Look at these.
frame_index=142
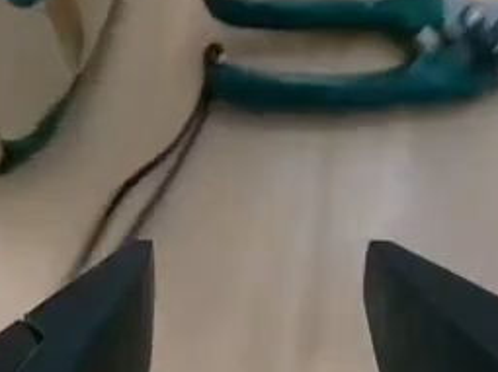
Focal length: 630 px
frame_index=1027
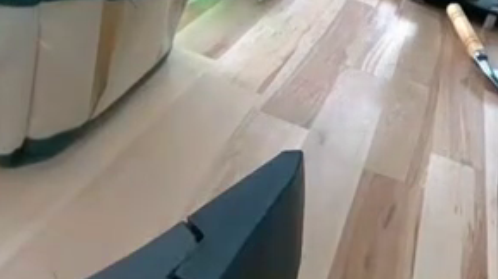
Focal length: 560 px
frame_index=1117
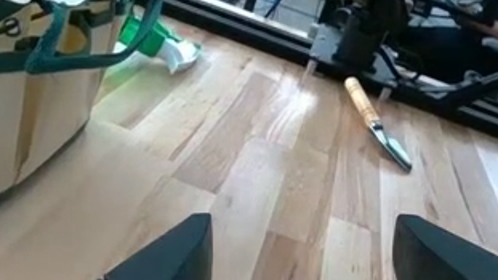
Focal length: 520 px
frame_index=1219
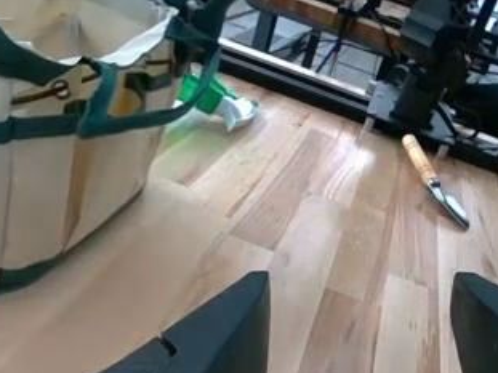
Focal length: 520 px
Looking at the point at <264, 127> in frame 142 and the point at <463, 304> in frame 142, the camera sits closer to the point at <463, 304> in frame 142.
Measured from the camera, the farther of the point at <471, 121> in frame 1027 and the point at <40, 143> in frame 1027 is the point at <471, 121> in frame 1027.
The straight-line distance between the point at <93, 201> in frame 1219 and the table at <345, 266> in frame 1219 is nineteen centimetres.
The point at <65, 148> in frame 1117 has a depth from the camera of forty centimetres.
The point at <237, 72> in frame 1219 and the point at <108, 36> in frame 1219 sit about thirty-nine centimetres from each other.
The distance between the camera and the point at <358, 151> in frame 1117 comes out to fifty-five centimetres.
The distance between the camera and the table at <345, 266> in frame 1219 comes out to forty-one centimetres.
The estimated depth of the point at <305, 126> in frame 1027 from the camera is forty-one centimetres.
